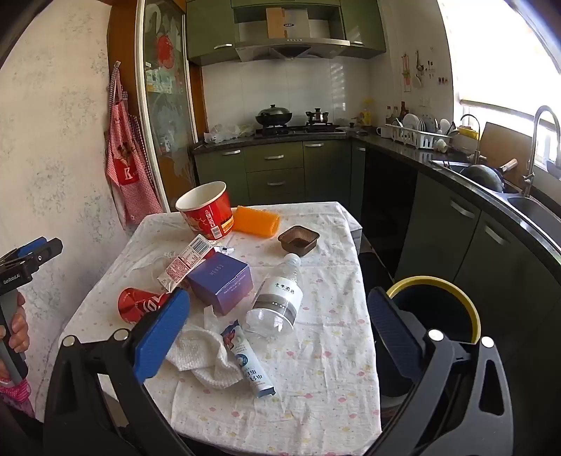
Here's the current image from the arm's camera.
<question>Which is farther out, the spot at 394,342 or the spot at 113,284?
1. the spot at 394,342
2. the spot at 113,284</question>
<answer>2</answer>
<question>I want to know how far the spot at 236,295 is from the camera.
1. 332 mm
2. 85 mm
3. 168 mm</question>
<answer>1</answer>
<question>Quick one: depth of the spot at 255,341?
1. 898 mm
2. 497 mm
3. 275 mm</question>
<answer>3</answer>
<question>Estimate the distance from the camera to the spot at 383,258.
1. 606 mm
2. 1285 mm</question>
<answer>2</answer>
